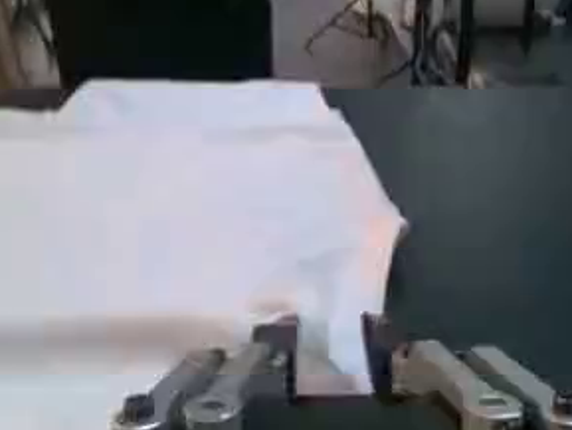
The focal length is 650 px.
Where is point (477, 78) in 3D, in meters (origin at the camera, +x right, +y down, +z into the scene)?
(0.826, -0.587, 2.729)

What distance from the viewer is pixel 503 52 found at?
3.190 m

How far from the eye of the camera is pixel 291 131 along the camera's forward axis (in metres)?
0.431

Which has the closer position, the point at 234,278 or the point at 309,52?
the point at 234,278

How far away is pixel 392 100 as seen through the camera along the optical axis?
0.477 m

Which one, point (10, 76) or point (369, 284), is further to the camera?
point (10, 76)

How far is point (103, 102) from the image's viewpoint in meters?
0.504

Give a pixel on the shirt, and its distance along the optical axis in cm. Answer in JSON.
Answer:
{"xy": [18, 240], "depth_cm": 33.9}

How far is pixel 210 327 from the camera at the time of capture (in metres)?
0.270

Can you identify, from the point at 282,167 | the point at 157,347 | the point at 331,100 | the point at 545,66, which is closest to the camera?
the point at 157,347

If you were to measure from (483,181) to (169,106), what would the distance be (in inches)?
9.67

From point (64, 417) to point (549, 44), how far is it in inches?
135.98

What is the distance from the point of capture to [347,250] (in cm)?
30.8

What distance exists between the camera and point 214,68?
1.020 m

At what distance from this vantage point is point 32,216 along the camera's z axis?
1.182 feet

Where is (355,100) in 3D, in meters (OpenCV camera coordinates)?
(0.052, -0.086, 0.481)

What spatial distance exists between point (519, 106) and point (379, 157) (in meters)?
0.131

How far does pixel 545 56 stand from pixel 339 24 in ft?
3.919
